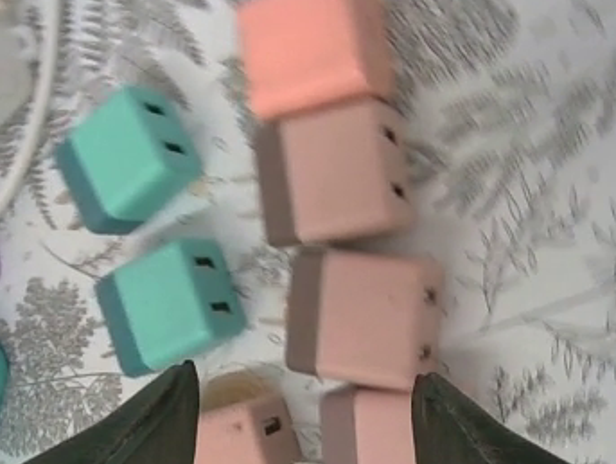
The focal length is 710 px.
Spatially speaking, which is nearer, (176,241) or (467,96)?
(467,96)

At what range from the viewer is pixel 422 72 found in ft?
0.774

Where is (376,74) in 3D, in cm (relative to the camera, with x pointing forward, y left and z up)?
(22.4, -2.1, 4.8)

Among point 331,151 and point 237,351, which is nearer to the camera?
point 331,151

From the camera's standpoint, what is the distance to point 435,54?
0.234 metres

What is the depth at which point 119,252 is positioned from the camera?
300 millimetres

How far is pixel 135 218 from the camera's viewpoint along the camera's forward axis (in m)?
0.277

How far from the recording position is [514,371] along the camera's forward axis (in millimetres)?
220

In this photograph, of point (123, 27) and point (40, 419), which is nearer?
point (123, 27)

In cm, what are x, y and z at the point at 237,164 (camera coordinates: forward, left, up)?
(27.1, 2.6, 2.5)

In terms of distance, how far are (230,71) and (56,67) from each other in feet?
0.307

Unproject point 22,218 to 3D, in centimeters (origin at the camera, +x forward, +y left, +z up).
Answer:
(32.9, 13.3, 0.6)

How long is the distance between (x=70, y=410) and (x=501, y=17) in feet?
0.790

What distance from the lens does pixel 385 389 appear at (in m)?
0.217

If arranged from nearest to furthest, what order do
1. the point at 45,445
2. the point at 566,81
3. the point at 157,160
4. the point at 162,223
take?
the point at 566,81
the point at 157,160
the point at 162,223
the point at 45,445

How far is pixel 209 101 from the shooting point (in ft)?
0.911

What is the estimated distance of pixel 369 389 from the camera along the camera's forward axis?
21.9cm

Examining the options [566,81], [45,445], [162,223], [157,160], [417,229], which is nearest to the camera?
[566,81]

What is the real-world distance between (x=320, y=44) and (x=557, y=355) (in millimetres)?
120

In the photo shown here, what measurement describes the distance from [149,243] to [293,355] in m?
0.095

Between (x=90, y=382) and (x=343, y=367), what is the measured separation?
0.142 metres

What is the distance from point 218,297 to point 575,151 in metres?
0.131

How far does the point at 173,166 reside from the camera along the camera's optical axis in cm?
26.2
